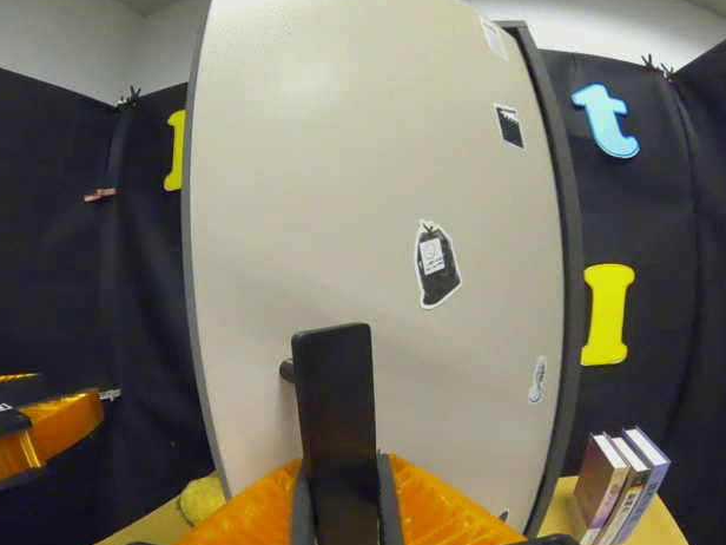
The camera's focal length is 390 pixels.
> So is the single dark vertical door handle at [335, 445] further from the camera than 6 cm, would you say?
yes
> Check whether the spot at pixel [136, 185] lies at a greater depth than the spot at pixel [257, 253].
yes
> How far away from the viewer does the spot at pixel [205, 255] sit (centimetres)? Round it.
12 cm
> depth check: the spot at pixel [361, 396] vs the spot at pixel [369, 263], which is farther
the spot at pixel [369, 263]
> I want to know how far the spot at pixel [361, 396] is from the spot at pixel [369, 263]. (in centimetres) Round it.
7 cm
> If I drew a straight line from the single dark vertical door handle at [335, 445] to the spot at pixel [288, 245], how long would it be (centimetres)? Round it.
9 cm
